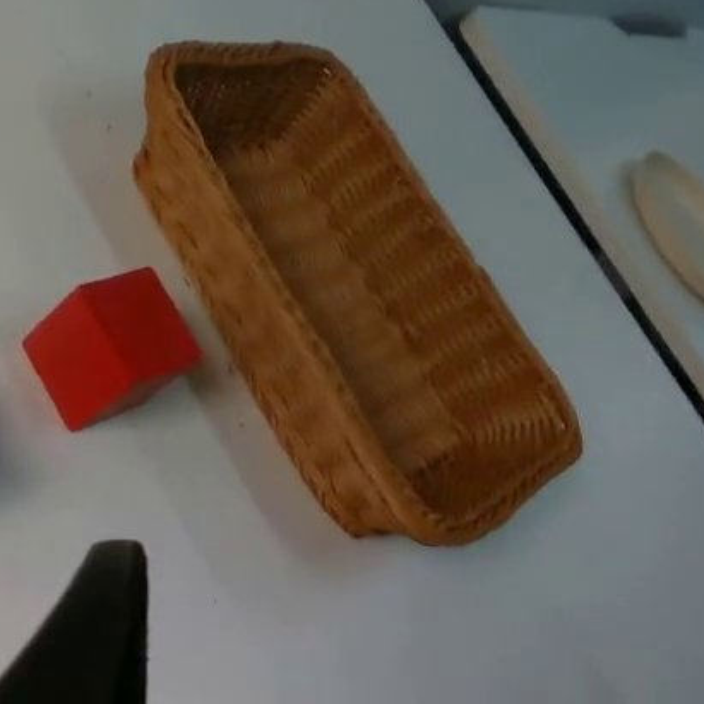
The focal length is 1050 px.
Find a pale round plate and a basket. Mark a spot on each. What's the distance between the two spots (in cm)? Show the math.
Pale round plate: pixel (680, 225), depth ≈ 114.6 cm
Basket: pixel (244, 346), depth ≈ 55.3 cm
Offset in the image plane ≈ 51.0 cm
Depth offset = 114.6 - 55.3 = 59.3 cm
Total distance = √(offset in the image plane² + depth offset²) = √(51.0² + 59.3²) = 78.2 cm
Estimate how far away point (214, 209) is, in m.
0.528
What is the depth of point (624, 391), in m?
0.825
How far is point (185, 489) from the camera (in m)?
0.495
